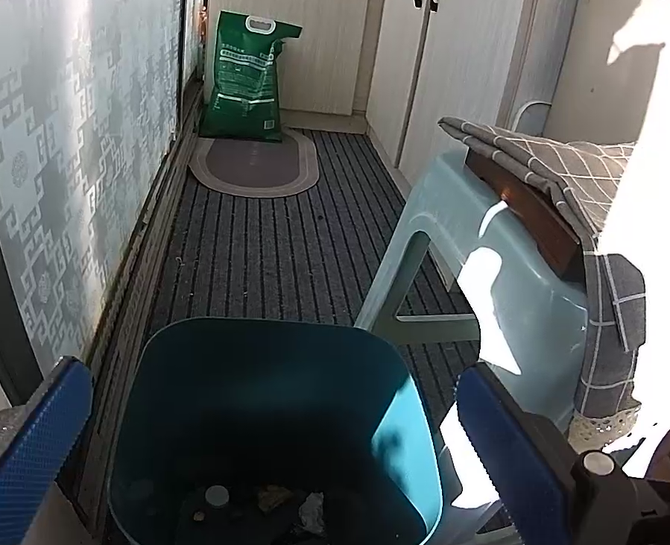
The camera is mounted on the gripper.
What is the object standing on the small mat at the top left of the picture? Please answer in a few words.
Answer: A green bag with a handle
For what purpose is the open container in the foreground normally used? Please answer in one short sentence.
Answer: It is normally used for holding rubbish.
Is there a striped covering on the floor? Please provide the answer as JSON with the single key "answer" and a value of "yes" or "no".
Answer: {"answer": "yes"}
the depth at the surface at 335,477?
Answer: 20 inches from the camera.
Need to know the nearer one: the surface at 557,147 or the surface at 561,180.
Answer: The surface at 561,180 is nearer the lens.
